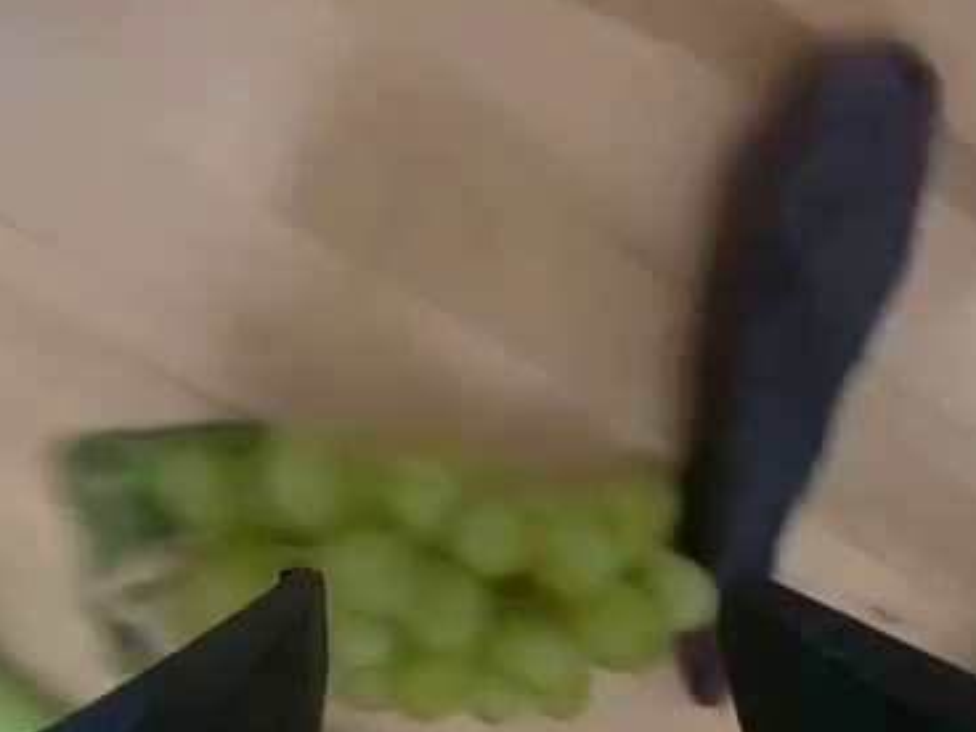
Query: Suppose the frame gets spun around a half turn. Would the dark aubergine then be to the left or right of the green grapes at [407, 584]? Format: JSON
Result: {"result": "left"}
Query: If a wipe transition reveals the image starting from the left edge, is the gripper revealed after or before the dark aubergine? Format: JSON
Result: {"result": "before"}
